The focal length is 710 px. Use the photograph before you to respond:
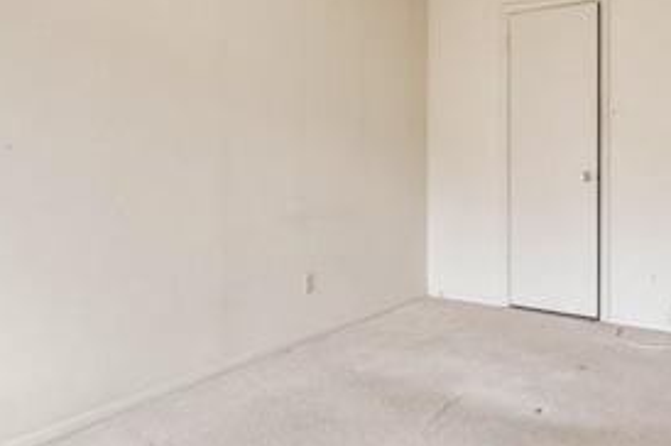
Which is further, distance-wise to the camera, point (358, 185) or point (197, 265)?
point (358, 185)

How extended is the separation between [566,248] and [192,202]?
249cm

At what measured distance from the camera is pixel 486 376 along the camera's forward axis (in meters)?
3.48

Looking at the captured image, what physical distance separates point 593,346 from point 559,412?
1049mm

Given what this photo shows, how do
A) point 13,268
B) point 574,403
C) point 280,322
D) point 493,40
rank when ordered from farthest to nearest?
point 493,40 > point 280,322 > point 574,403 > point 13,268

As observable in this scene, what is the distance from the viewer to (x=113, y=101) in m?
2.93

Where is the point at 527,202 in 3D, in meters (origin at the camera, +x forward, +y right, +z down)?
(4.69, 1.29, -0.14)

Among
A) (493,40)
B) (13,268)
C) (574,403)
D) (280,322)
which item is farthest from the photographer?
(493,40)

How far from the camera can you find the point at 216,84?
11.1 feet

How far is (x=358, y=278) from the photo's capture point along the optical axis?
4469 millimetres

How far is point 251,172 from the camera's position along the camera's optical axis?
3.62 m

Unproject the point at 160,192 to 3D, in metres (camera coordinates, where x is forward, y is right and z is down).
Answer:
(3.15, -0.76, -0.14)

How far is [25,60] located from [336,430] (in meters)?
1.82

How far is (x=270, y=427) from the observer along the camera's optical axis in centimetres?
289

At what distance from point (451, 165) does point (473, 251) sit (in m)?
0.63

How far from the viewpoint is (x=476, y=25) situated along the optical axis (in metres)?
4.81

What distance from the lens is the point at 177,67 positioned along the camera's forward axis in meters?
3.19

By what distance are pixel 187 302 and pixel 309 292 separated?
36.4 inches

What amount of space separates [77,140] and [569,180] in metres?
3.02

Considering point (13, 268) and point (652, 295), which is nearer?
point (13, 268)

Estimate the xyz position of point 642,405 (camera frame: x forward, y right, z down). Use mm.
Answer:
(3053, 1330, 782)

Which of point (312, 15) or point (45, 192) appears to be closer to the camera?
point (45, 192)

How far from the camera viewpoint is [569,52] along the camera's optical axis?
440 cm
